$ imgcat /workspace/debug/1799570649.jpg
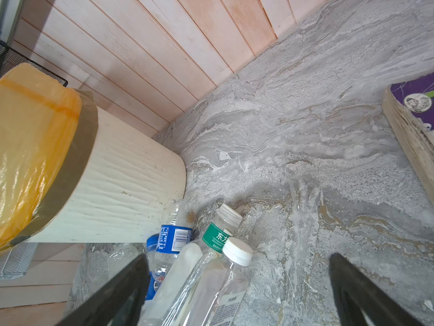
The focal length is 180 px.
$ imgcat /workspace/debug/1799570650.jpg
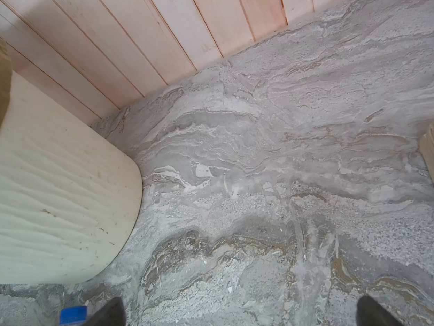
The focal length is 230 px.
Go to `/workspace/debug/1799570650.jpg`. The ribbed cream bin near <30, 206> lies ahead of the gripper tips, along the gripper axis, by fifteen centimetres.
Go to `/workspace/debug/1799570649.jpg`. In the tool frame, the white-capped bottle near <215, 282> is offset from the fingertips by three centimetres to the left, fourteen centimetres down and seven centimetres forward.
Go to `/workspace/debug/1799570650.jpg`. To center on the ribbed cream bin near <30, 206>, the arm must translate left.
